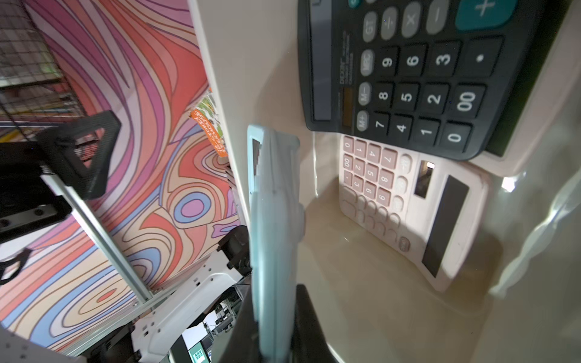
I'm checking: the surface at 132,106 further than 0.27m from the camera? Yep
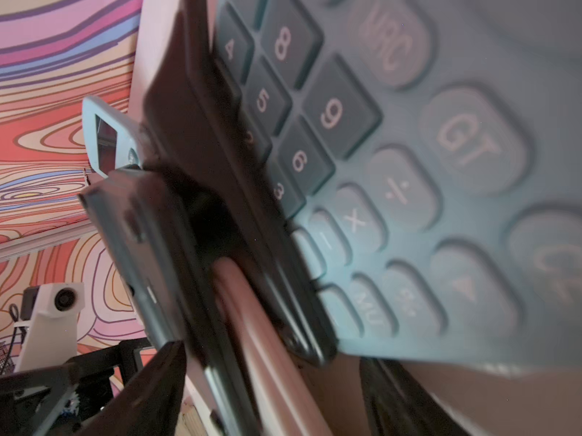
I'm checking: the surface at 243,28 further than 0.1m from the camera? Nope
